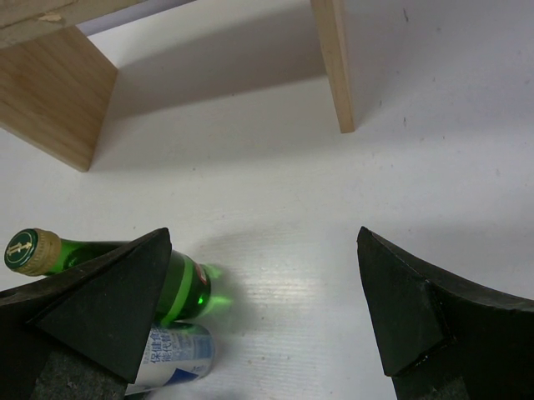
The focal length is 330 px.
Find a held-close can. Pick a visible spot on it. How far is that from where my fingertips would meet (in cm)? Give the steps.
Where the fingertips would meet: pixel (261, 239), depth ≈ 14.9 cm
Held-close can: pixel (178, 354), depth ≈ 26.3 cm
Ahead = object depth - fingertip depth = 26.3 - 14.9 = 11.4 cm
Right of the fingertips ≈ -7.1 cm
Down from the fingertips ≈ 10.8 cm
Total distance = √(ahead² + right² + down²) = √(11.4² + (-7.1)² + 10.8²) = 17.2 cm
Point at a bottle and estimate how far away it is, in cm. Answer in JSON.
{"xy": [36, 252], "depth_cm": 19.0}
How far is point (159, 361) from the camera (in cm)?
24.1
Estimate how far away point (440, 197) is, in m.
0.31
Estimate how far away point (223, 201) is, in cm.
38.5
